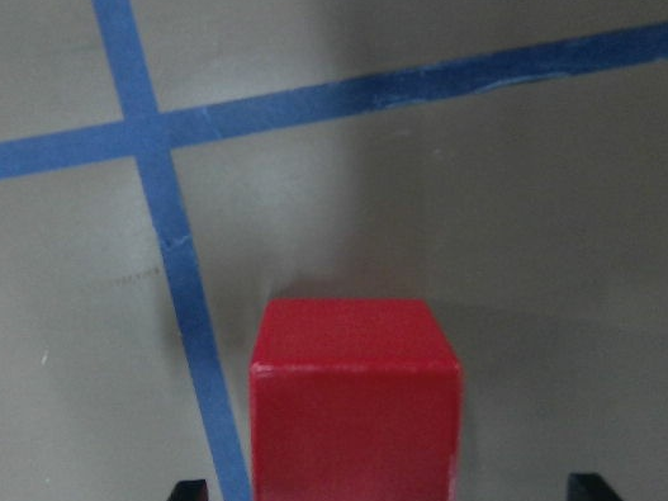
- What is the fingertip distance to the red block? Answer in a sentence.
- The red block is 42 millimetres away.
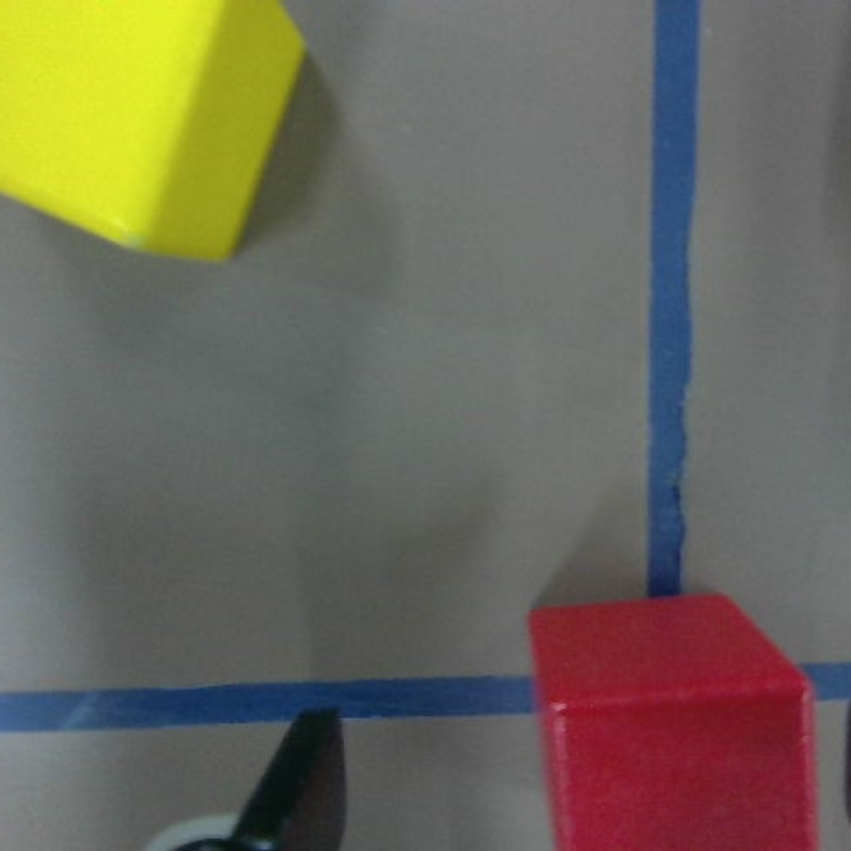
- What is the fingertip distance to the red block at column 679, row 722? Answer in a sentence.
- The red block at column 679, row 722 is 18 millimetres away.
